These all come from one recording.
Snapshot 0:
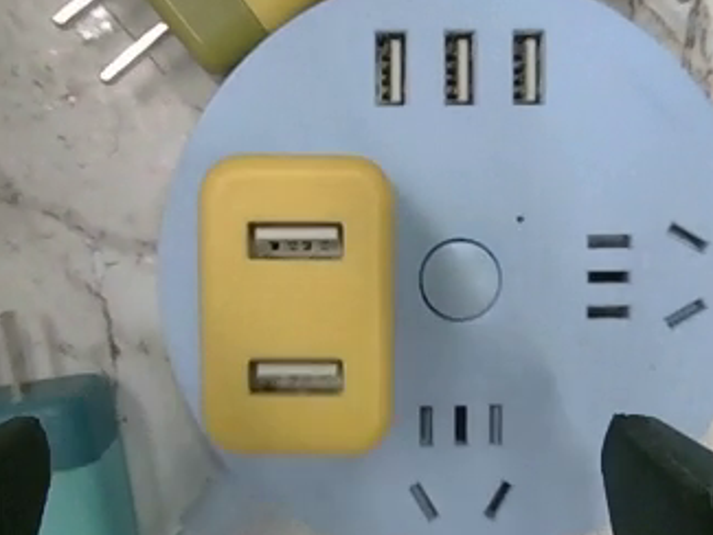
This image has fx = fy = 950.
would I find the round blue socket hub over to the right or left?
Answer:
Right
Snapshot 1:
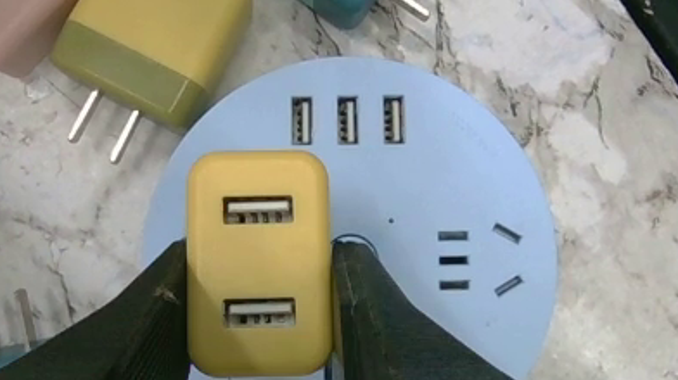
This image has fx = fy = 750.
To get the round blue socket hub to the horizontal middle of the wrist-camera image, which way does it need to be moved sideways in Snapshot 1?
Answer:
Left
